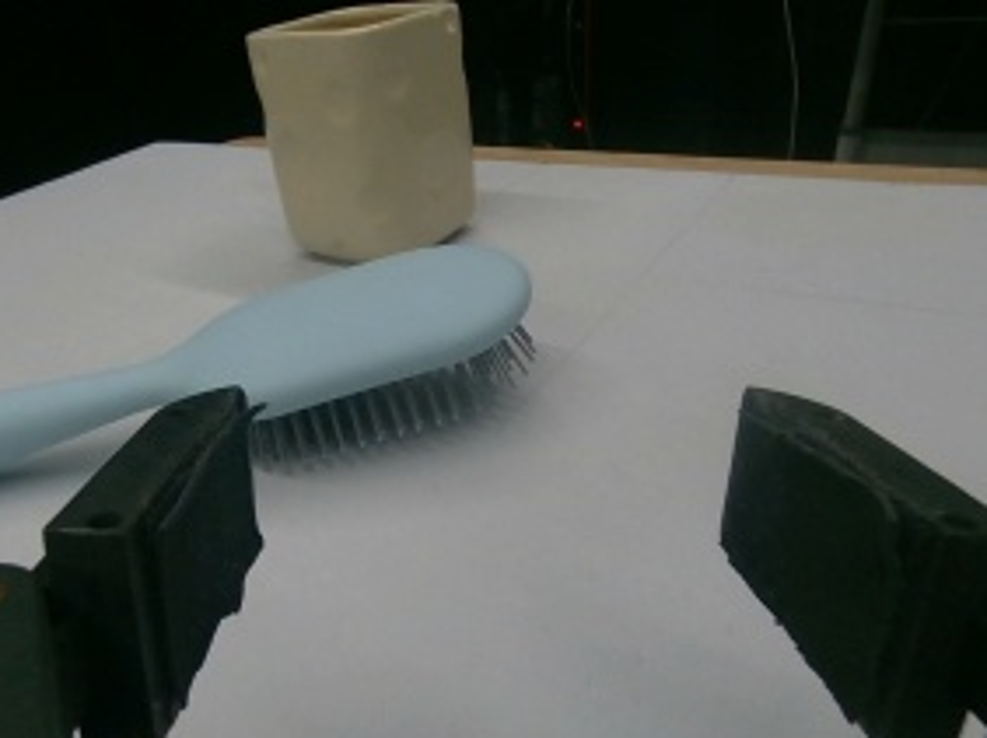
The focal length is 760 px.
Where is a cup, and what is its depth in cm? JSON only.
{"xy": [365, 124], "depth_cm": 32.6}
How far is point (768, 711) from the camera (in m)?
0.151
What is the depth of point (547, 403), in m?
0.254
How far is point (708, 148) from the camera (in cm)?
165.0
